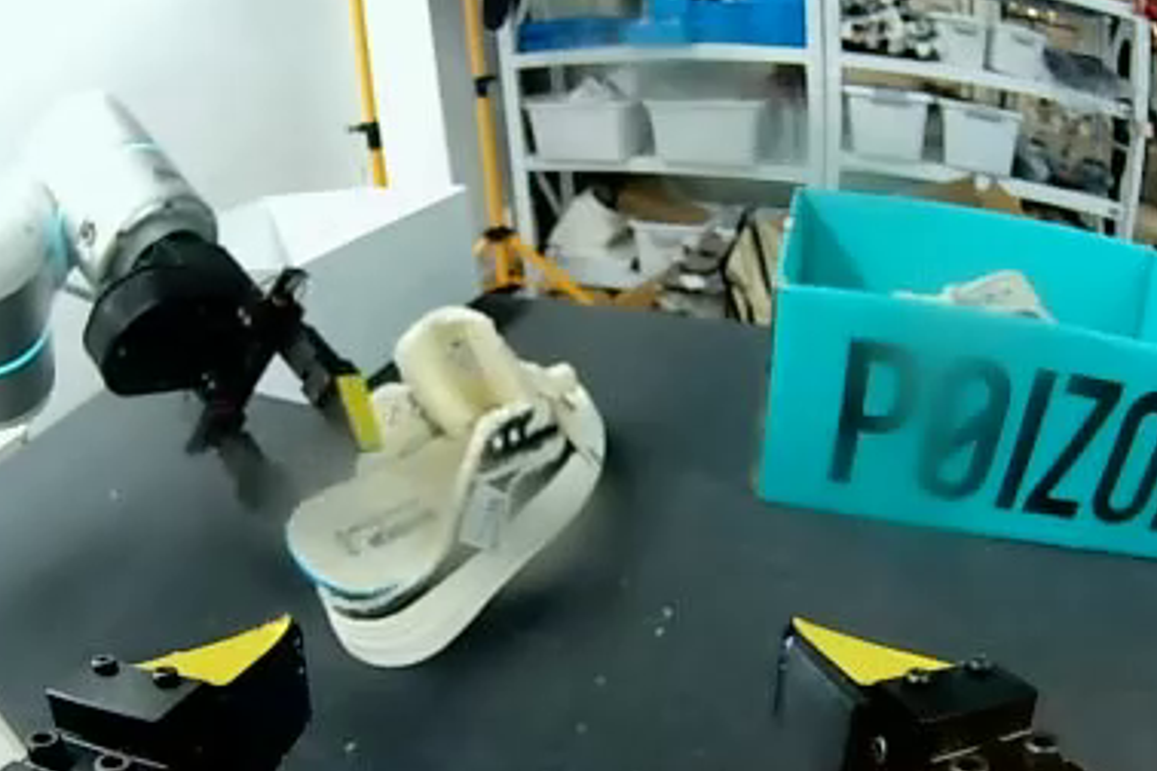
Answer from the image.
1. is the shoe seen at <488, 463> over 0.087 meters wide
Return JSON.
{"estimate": true}
